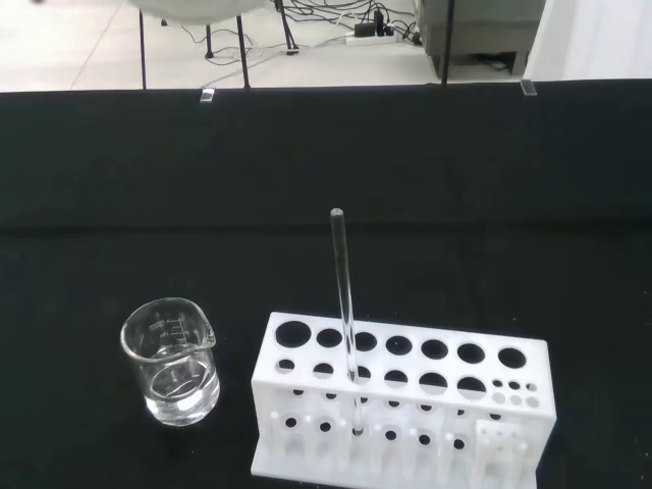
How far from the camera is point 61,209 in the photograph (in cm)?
77.1

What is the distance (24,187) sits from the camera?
80.5 centimetres

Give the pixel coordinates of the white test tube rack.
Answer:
(409, 406)

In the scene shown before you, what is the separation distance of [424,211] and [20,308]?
0.461m

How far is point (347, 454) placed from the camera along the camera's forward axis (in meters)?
0.500

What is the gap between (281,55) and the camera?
264.6 cm

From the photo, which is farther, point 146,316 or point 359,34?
point 359,34

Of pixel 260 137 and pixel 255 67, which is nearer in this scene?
pixel 260 137

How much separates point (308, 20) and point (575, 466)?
268.1cm

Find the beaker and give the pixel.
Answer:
(172, 360)

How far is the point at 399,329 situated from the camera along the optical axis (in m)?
0.512

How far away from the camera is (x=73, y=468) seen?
52.3cm

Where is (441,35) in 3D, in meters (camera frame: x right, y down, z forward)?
(0.415, -0.778, 2.311)

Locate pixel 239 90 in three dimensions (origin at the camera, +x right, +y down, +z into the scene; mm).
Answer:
(-140, -244, 980)

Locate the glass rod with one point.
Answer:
[344, 311]

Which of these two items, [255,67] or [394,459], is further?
[255,67]

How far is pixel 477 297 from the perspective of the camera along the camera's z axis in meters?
0.653

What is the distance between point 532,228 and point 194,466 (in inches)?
17.95

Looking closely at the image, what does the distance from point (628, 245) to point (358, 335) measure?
374 millimetres

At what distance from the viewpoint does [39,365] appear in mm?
600
